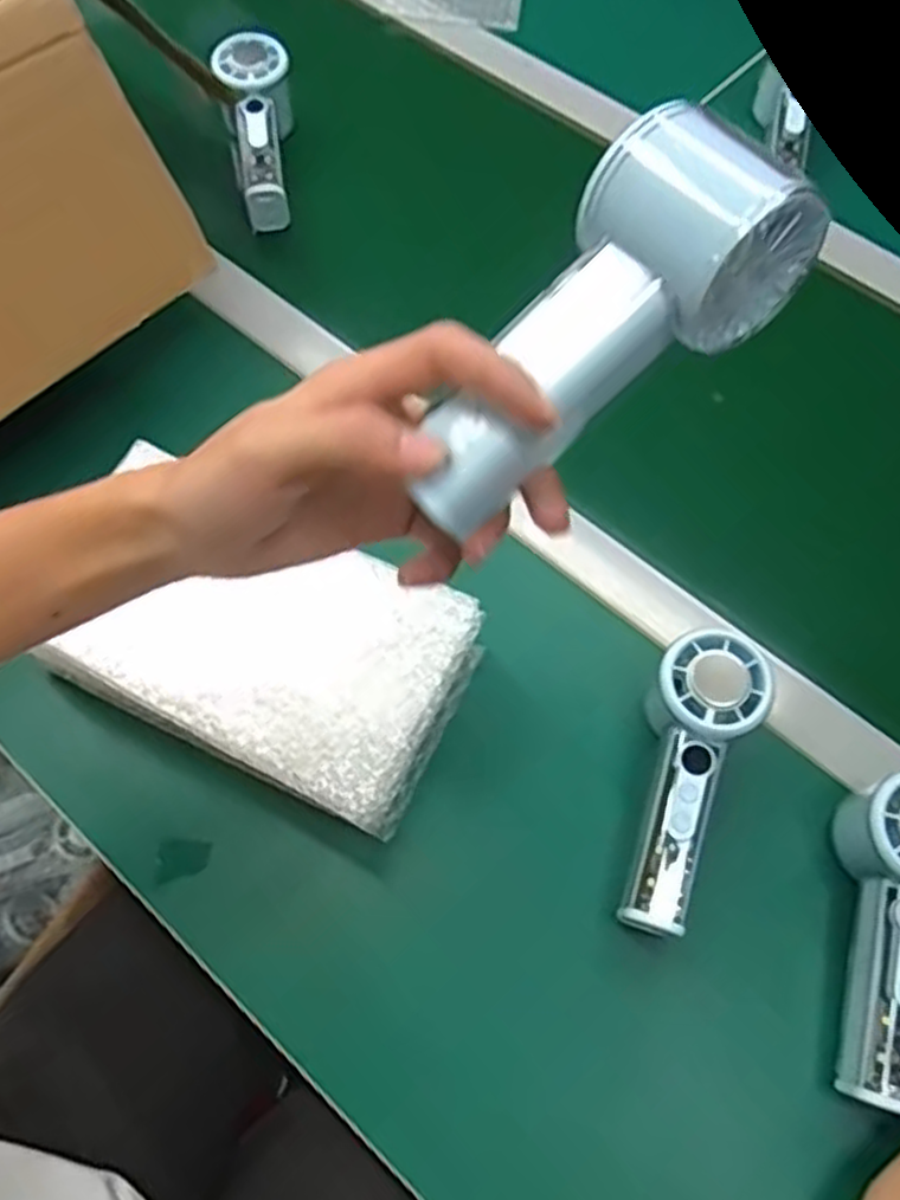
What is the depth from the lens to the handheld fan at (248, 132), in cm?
68.0
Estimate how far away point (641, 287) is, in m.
0.257
